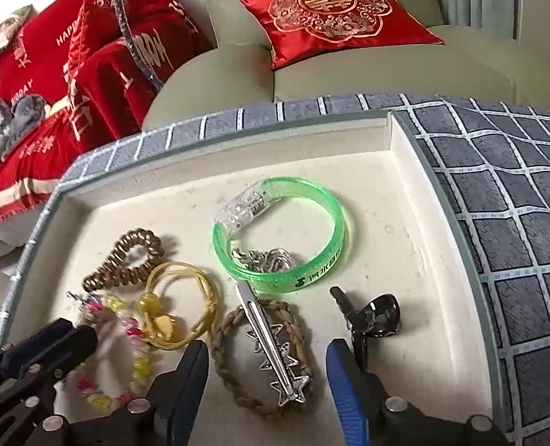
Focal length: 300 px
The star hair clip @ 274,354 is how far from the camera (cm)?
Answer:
12.3 cm
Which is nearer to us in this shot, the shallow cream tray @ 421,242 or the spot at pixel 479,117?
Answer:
the shallow cream tray @ 421,242
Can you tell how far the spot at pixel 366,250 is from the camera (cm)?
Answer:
16.0 cm
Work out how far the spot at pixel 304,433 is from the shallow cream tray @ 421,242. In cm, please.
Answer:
11.8 cm
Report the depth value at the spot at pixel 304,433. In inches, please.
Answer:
4.2 in
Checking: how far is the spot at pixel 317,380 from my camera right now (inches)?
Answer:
4.8 in
